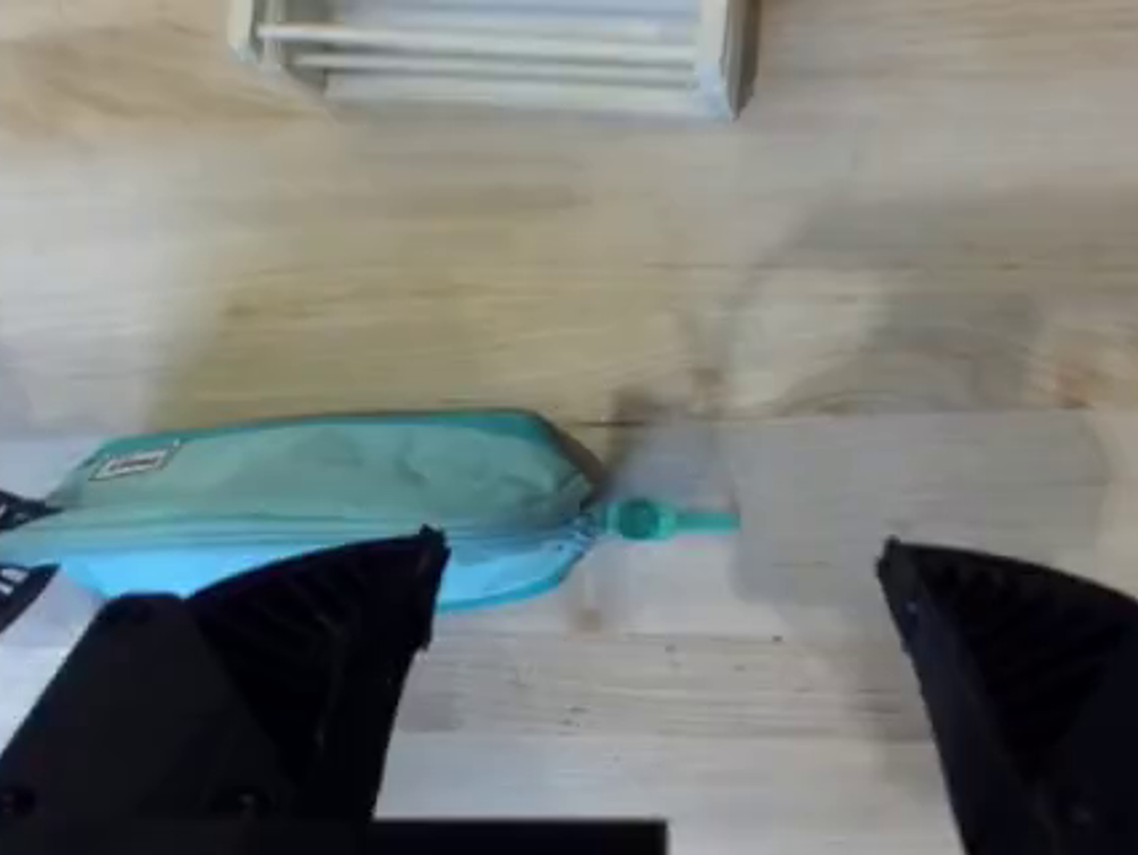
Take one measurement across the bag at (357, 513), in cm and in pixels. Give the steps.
Real span ≈ 23.5 cm
Opposite edges: (29, 522), (662, 505)
Apparent span = √((662 − 29)² + (522 − 505)²) = 633 px
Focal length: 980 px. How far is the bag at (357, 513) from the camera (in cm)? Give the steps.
Distance = focal length × real span ÷ apparent span = 980 × 23.5 ÷ 633 = 36.4 cm
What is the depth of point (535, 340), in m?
0.42
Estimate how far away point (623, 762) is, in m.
0.43
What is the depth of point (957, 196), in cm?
38.3
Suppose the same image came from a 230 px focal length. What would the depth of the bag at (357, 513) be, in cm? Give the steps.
Distance = focal length × real span ÷ apparent span = 230 × 23.5 ÷ 633 = 8.5 cm
